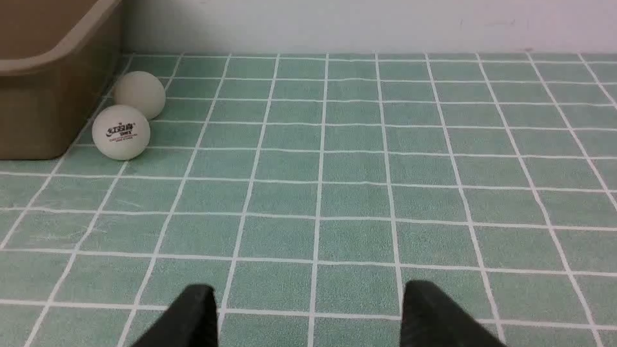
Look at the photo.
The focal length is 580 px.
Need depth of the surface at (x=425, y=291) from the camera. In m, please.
0.109
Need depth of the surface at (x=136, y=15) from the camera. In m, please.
0.561
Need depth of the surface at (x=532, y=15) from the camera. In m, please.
0.543
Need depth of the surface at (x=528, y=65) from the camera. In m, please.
0.540
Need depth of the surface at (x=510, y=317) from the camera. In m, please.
0.304
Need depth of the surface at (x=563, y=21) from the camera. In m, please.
0.545
